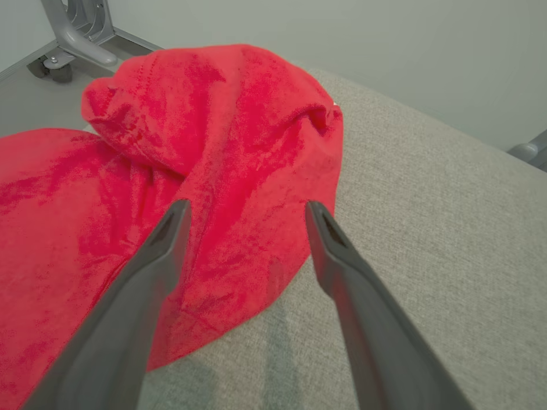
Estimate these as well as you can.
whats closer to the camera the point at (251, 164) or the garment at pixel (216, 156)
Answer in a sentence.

Of the point at (251, 164) and the garment at pixel (216, 156), the lower depth value goes to the garment at pixel (216, 156).

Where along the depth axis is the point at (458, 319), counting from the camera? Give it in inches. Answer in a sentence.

Along the camera's viewing axis, the point at (458, 319) is 6.9 in out.

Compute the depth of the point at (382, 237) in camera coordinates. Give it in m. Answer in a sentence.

The range from the camera to the point at (382, 237) is 0.193 m.

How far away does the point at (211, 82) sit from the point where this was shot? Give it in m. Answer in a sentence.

From the lens, the point at (211, 82) is about 0.148 m away.

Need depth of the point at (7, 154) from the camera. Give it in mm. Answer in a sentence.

The estimated depth of the point at (7, 154) from the camera is 134 mm.

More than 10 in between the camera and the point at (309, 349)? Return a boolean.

False

